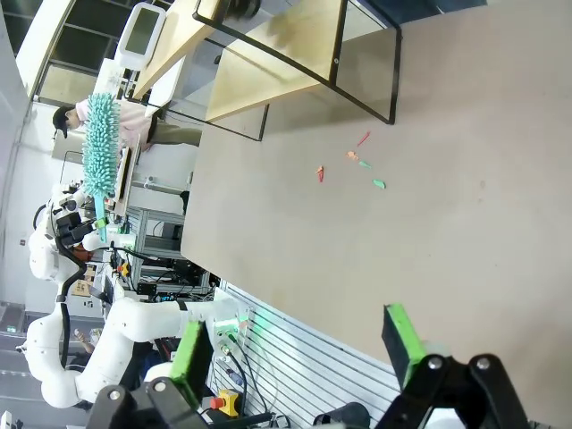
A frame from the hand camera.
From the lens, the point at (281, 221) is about 0.70m away.
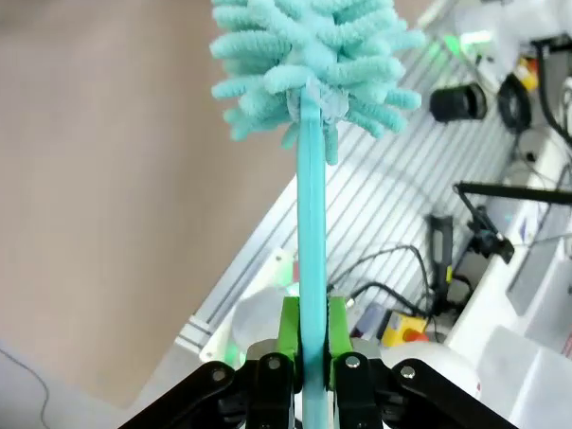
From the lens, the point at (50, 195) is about 0.33m away.
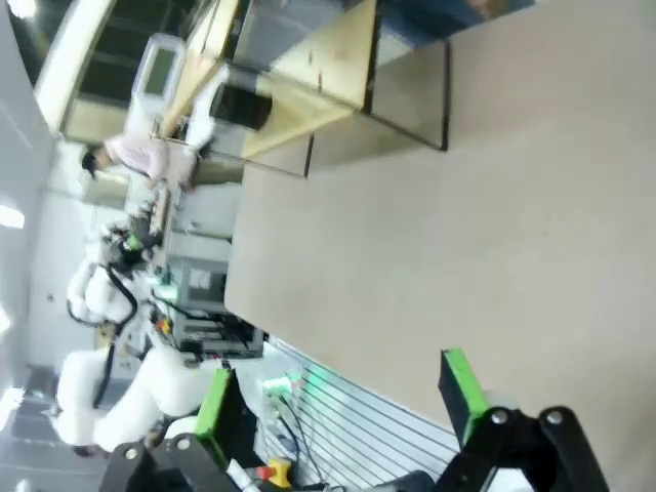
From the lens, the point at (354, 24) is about 0.46m away.
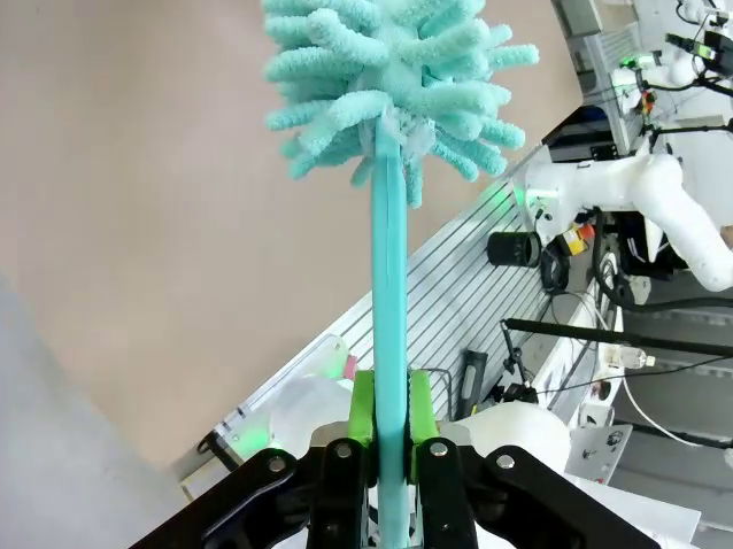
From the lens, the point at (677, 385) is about 2.34m away.
